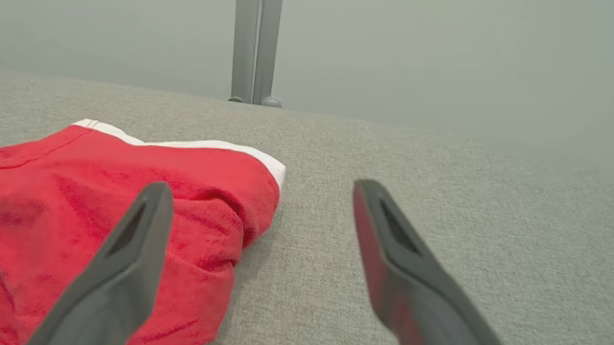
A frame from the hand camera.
Prompt: Which sits in front relative to the camera, the spot at column 273, row 203 or the red garment @ column 71, row 225?
Response: The red garment @ column 71, row 225

Prompt: camera to the spot at column 529, row 1 distance pls
(Unit: cm)
Response: 71.4 cm

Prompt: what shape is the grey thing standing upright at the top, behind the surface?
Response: Long, straight and narrow, like a post

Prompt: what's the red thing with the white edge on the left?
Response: It's a piece of red fabric with white trim, possibly a garment.

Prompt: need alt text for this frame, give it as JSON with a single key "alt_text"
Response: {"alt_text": "Wrist camera view of two blurry gripper fingers above a grey textured surface, with red white-trimmed fabric on the left"}

